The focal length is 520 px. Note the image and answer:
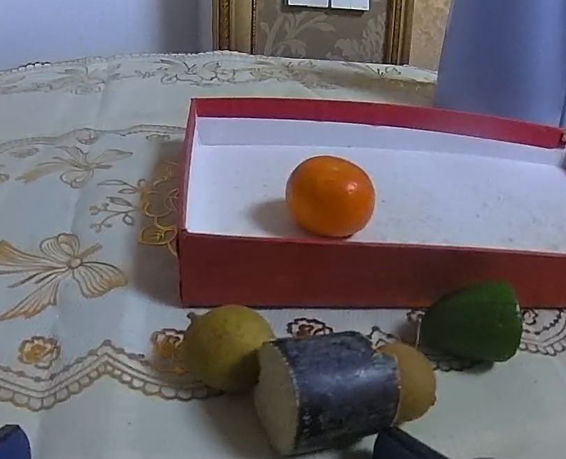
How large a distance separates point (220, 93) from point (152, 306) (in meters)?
0.327

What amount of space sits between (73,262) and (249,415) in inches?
4.60

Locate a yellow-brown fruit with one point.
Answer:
(225, 346)

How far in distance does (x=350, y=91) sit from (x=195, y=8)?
0.522 m

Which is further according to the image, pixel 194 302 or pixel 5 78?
pixel 5 78

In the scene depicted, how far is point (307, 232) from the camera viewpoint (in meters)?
0.262

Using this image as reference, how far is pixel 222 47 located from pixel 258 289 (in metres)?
0.764

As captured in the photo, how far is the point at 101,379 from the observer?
164 mm

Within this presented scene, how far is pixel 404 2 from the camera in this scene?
0.962m

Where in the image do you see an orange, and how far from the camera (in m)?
(329, 197), 0.245 m

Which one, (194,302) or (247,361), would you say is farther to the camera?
(194,302)

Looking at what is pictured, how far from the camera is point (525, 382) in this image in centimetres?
18.4

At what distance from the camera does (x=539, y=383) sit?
18.4cm

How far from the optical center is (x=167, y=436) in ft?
0.483

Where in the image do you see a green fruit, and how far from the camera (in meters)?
[473,323], 0.183 meters

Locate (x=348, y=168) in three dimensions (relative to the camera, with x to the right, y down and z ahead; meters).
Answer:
(0.032, -0.030, 0.255)

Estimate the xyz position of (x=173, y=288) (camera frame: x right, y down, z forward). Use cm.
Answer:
(-4.6, 2.4, 21.3)

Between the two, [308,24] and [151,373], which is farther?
[308,24]

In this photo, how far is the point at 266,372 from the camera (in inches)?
5.87

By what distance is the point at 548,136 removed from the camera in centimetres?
38.9
